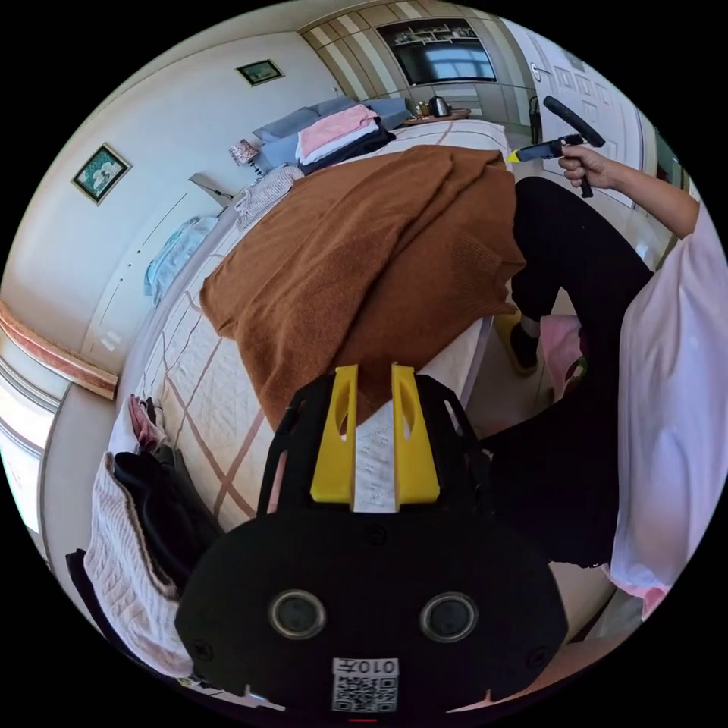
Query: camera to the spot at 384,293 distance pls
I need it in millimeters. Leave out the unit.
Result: 209
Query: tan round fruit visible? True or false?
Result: false
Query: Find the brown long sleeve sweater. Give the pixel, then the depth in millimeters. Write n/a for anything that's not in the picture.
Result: 364,250, 216 mm
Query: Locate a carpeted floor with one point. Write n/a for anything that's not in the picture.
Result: n/a
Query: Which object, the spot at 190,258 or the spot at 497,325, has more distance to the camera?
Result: spot at 190,258
